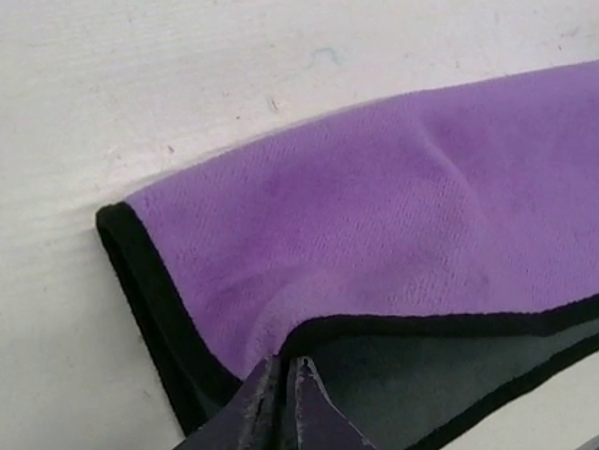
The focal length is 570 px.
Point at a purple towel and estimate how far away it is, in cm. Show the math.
Pixel: (507, 213)
Opposite edges: (366, 106), (493, 407)
Span in the image = √((493 − 366)² + (407 − 106)²) = 327 px
Actual span ≈ 15.5 cm
Distance from the camera = focal length × actual span ÷ span in the image = 570 × 15.5 ÷ 327 = 27.0 cm
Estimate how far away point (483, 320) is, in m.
0.233
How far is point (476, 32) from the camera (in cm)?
29.5
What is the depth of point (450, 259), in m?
0.236
